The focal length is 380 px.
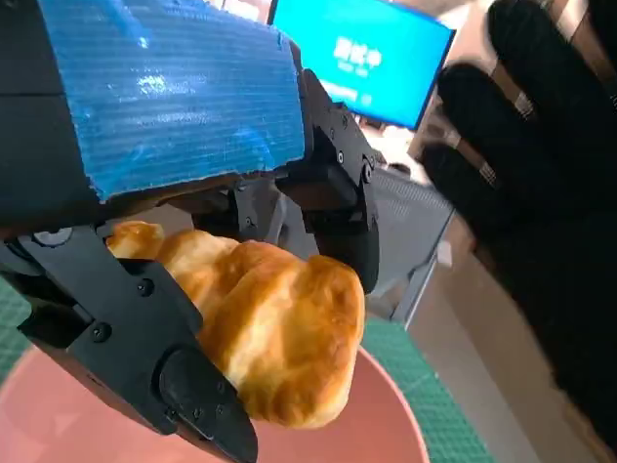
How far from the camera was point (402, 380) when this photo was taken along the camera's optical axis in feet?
1.292

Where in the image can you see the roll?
(265,336)

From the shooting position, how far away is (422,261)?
3.472 feet

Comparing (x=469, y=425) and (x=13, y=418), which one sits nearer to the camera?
(x=13, y=418)

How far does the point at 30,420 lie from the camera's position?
152 mm

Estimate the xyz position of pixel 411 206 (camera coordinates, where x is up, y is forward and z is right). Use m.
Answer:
(0.065, 1.008, 0.271)

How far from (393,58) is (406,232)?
1.794 feet

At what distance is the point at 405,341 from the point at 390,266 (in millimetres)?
620

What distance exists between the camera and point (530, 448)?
148.9 cm

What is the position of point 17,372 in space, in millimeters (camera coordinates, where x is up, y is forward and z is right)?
(-55, 148, -114)

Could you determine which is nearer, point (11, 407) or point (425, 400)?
point (11, 407)

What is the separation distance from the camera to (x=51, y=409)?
0.539 ft

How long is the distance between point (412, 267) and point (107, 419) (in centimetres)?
95.7

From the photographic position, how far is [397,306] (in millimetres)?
1142

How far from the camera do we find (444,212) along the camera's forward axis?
100.1 cm

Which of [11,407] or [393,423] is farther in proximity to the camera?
[393,423]

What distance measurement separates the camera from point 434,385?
40.6cm

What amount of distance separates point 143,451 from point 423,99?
1256mm
